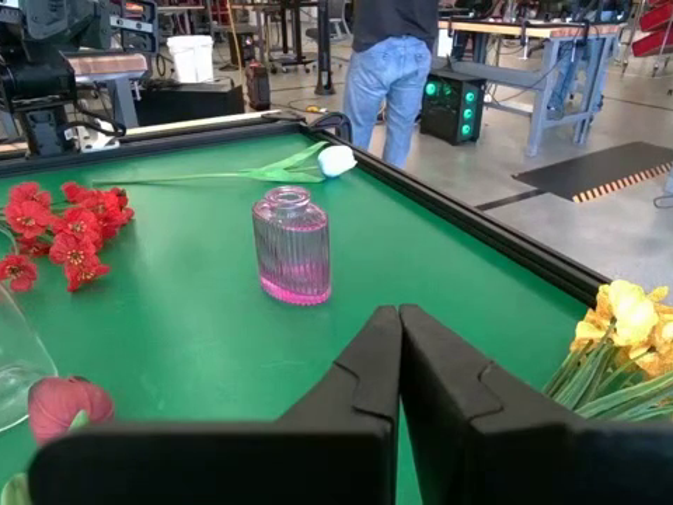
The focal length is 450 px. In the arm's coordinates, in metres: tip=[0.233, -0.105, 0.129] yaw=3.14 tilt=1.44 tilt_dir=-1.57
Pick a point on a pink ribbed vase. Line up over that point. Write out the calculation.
Pink ribbed vase: at (290, 248)
Spot straight below the gripper: below the picture
Error right in the picture ≈ -0.055 m
Error up in the picture ≈ 0.214 m
Picture right, in the arm's axes = (cos(yaw), sin(yaw)) = (cos(3.14), sin(3.14)) = (-1.000, 0.002)
Picture up, in the arm's axes = (-sin(yaw), cos(yaw)) = (-0.002, -1.000)
Move = error right · picture right + error up · picture up = -0.055 · (-1.000, 0.002) + 0.214 · (-0.002, -1.000) = (0.055, -0.214) m
Goal = tip + move = (0.233, -0.105) + (0.055, -0.214) = (0.288, -0.319) m
Distance to move = √(0.055² + (-0.214)²) = 0.221 m
Already lined up (within 0.02 m)? 0.221 ≥ 0.02, so no
